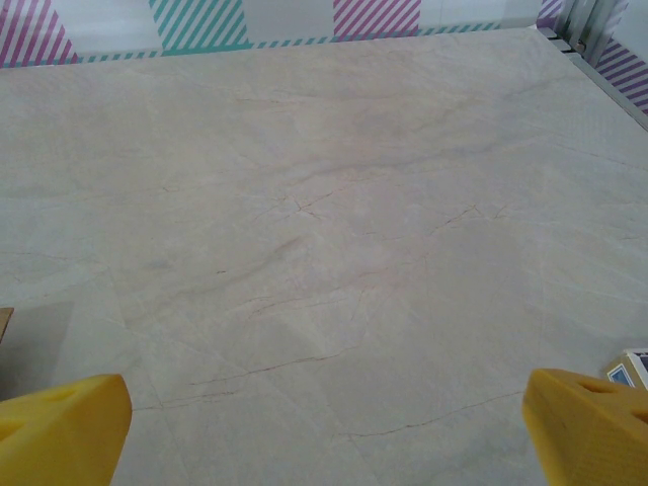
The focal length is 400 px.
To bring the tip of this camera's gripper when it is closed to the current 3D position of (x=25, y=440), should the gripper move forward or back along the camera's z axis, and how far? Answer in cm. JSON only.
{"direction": "back", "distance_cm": 2.9}

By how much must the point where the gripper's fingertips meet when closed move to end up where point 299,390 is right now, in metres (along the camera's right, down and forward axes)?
(-0.010, 0.024, 0.069)

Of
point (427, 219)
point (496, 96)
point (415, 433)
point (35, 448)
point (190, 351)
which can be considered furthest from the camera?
point (496, 96)

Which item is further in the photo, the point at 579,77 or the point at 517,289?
the point at 579,77

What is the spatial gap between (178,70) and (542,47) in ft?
1.064

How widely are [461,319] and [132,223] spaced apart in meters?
0.185

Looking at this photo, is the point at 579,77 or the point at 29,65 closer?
the point at 579,77

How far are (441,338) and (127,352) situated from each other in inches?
5.49

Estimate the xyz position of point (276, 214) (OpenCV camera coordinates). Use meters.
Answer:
(-0.024, -0.017, 0.229)

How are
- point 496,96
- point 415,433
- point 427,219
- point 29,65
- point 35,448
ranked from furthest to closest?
point 29,65
point 496,96
point 427,219
point 415,433
point 35,448

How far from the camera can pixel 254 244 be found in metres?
0.214

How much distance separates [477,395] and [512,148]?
0.564ft

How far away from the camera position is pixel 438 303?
0.186m

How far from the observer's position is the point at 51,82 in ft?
1.141

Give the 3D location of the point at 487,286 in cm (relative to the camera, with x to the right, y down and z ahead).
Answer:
(8.1, 2.0, 19.1)

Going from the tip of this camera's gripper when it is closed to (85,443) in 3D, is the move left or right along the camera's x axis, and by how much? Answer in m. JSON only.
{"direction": "left", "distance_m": 0.048}

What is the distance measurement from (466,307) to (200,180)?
0.565 ft

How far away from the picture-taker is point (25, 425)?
0.222 ft

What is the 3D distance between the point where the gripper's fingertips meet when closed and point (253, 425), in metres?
0.076

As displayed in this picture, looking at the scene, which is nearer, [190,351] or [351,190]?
[190,351]

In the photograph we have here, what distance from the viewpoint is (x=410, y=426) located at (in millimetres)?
151

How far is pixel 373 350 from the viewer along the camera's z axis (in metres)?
0.172

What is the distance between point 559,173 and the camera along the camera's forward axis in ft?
0.792

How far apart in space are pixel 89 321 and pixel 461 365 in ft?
0.559

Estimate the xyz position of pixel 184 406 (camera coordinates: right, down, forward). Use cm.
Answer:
(-5.4, 6.5, 16.0)

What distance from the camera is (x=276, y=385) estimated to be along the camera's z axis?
6.45 inches

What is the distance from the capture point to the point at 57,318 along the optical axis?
0.189 metres
